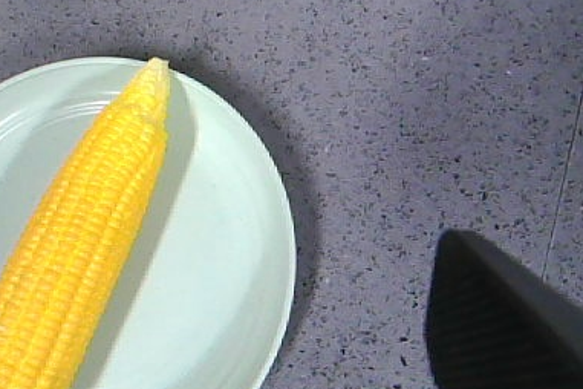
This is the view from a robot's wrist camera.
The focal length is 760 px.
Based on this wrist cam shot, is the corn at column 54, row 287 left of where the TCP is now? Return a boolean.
True

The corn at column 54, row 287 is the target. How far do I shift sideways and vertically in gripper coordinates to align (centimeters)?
left 6.5, down 11.8

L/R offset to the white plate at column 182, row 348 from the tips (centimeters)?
left 1.2

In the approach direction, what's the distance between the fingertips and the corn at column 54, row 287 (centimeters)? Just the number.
16.7

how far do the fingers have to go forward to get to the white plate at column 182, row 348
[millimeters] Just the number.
179

